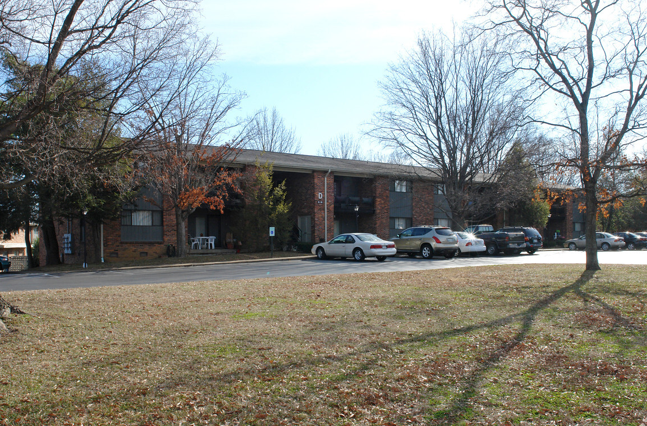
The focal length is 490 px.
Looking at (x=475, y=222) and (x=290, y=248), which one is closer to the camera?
(x=290, y=248)

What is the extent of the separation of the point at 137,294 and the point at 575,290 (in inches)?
367

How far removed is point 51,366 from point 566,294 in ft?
29.9

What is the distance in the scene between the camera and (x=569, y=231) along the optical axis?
45603 millimetres

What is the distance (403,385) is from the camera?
4.89m

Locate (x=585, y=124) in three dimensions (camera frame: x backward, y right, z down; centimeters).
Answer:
(-1351, 715, -241)

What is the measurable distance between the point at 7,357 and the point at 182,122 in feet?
13.6

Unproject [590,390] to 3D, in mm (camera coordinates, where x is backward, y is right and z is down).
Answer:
(-4704, 2544, 1685)

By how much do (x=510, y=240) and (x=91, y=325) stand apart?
24.6 meters

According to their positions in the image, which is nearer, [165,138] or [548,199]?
[165,138]

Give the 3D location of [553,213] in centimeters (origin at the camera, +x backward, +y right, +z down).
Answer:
(-4593, 2140, 8)

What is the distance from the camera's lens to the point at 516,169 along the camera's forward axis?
1466 centimetres

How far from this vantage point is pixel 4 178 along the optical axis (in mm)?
9322

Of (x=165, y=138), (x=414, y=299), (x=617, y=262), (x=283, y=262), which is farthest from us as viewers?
(x=283, y=262)

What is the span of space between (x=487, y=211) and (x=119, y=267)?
25.8 meters

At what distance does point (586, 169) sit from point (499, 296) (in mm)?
5250

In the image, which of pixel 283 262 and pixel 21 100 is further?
pixel 283 262

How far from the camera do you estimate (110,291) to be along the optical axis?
36.5 feet

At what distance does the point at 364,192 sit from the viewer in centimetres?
3589

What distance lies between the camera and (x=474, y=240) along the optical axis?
25.9 m

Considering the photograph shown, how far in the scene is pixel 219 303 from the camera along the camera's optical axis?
363 inches

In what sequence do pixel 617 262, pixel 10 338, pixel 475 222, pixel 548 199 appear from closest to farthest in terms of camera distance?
pixel 10 338, pixel 548 199, pixel 617 262, pixel 475 222

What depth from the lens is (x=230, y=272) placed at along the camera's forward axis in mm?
17331
